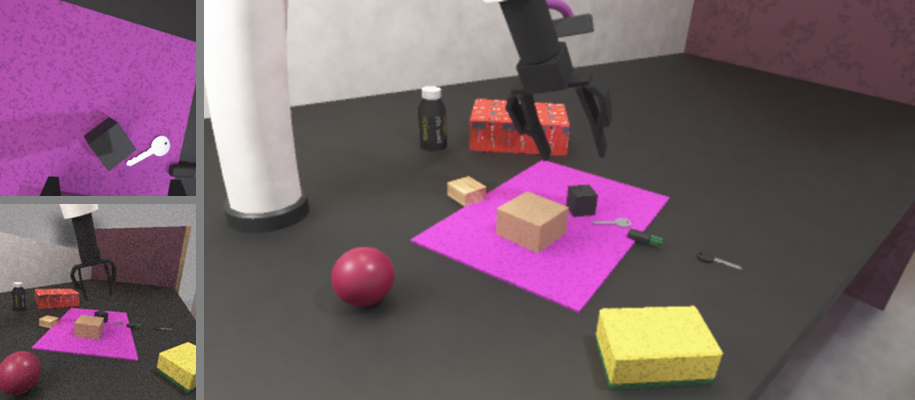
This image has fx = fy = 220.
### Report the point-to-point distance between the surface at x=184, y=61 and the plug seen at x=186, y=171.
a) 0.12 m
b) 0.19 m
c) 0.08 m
a

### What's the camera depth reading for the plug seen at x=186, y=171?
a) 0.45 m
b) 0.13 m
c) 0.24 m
c

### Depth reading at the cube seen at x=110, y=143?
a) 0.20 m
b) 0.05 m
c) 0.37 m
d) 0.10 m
a

